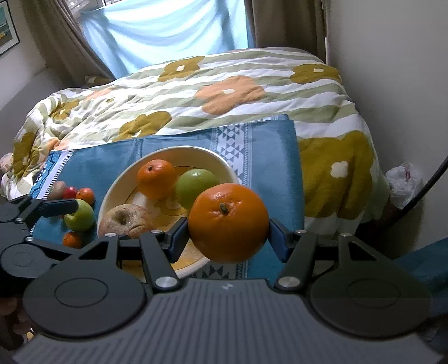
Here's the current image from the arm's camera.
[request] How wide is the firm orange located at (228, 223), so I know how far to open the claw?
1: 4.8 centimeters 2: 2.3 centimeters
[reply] 1: 4.8 centimeters
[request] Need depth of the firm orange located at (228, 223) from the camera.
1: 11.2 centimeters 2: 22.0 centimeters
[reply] 1: 11.2 centimeters
